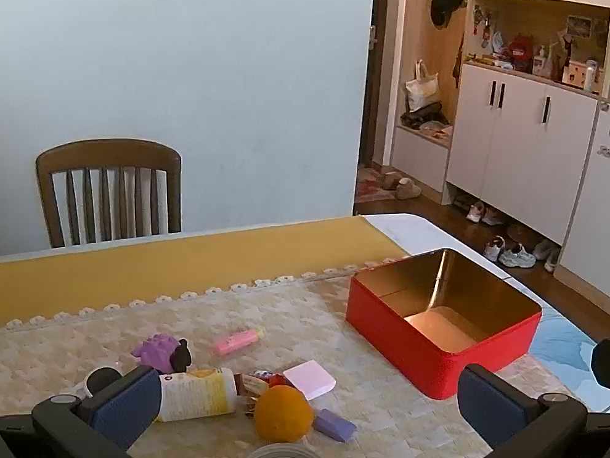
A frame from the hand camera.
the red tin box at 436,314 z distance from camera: 63.2 cm
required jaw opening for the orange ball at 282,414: 5.3 cm
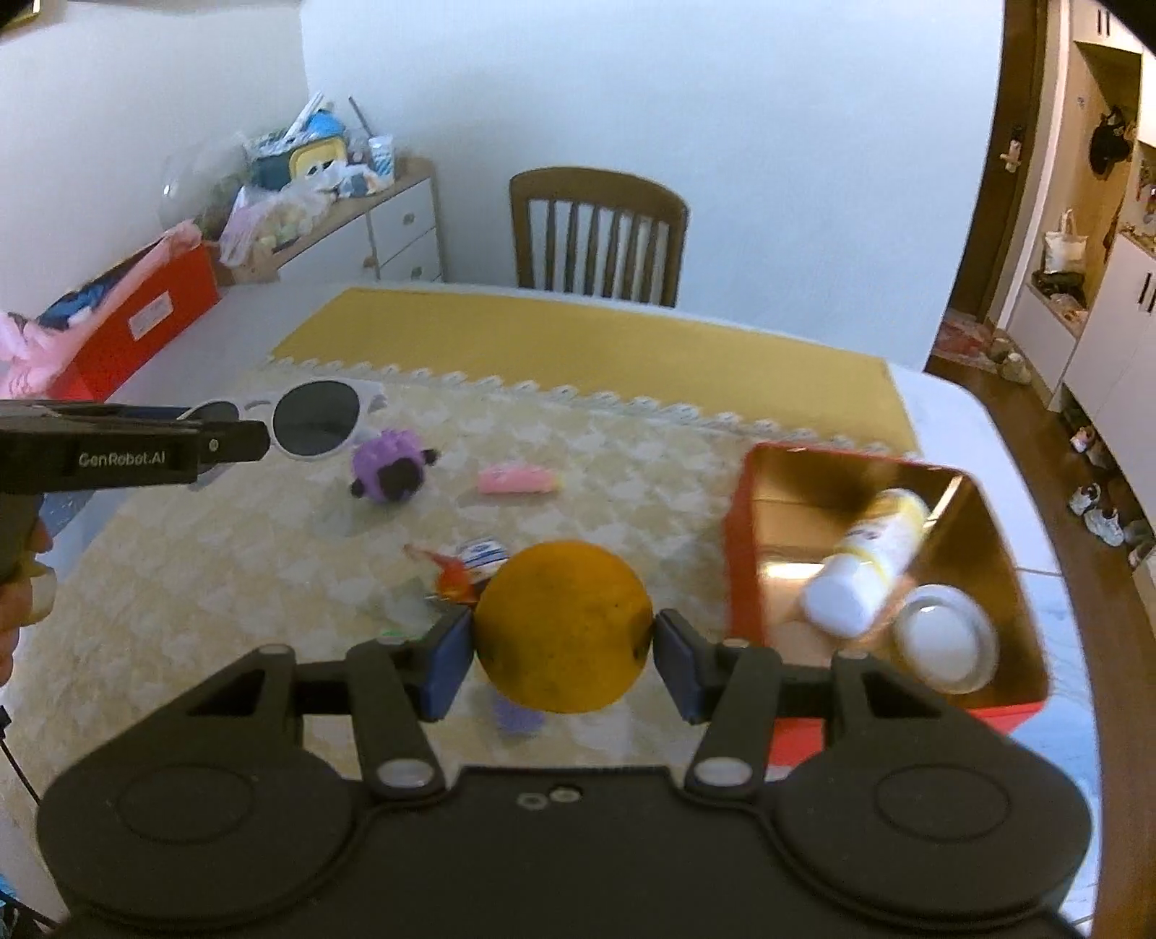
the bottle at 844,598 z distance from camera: 25.7 cm
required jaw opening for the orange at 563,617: 4.3 cm
